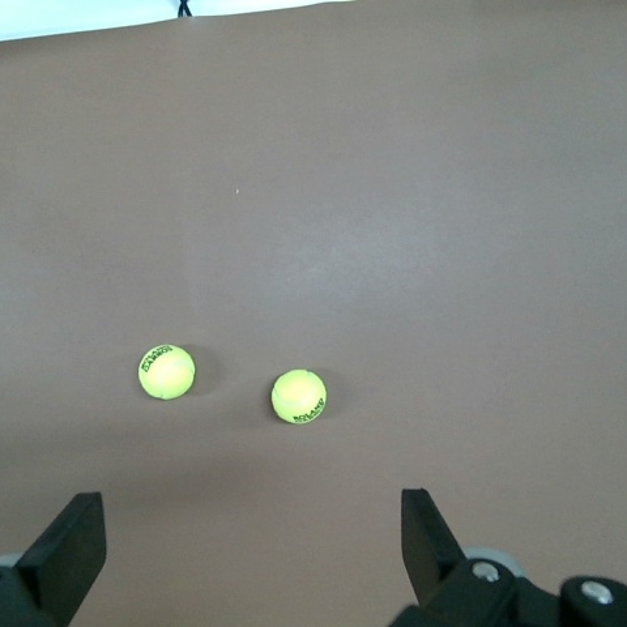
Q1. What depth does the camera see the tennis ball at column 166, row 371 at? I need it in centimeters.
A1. 60.6 centimeters

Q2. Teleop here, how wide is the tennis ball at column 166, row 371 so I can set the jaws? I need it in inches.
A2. 2.6 inches

